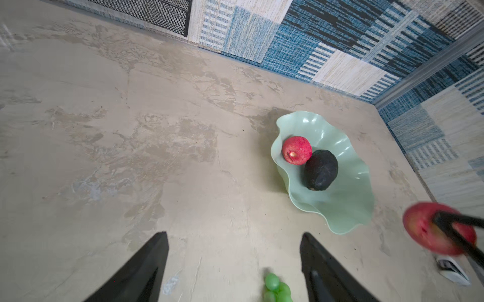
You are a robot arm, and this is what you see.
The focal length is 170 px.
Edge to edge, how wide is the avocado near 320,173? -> 6.2cm
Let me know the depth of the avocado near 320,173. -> 32.2cm
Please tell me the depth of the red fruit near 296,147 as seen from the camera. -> 33.6cm
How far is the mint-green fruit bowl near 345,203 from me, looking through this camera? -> 33.0cm
